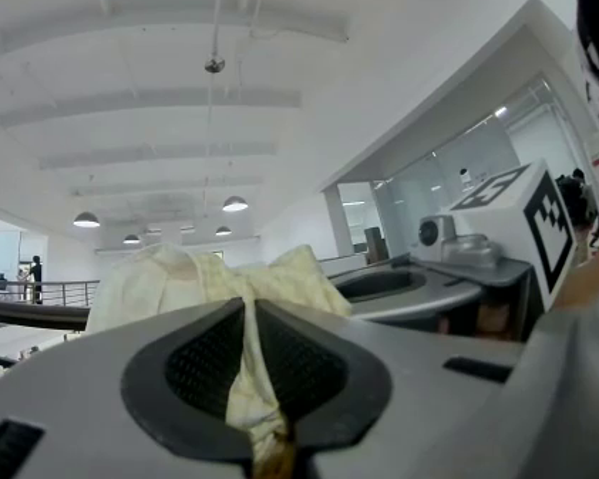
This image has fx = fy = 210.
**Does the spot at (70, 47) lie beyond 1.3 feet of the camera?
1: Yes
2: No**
1

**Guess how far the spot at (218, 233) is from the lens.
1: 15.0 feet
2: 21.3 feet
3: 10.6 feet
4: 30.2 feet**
2

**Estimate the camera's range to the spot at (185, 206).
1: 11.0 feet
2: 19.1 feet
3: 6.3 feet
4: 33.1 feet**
2

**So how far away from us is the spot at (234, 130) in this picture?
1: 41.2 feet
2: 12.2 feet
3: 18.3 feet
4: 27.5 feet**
2

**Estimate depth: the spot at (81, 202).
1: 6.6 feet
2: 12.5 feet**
2

